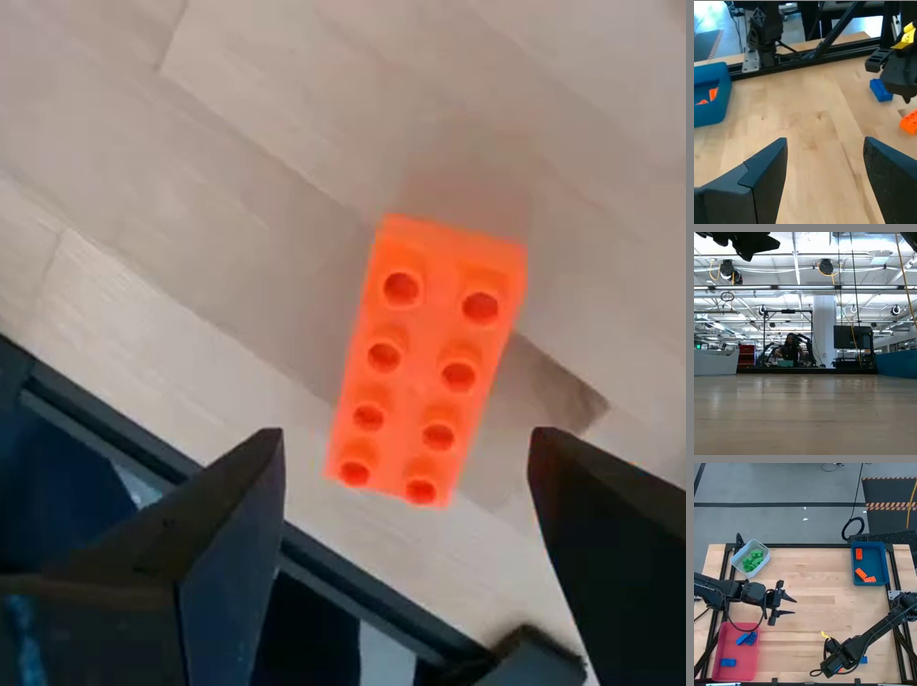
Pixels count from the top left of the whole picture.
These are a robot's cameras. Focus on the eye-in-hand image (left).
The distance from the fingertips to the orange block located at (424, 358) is 1.3 inches.
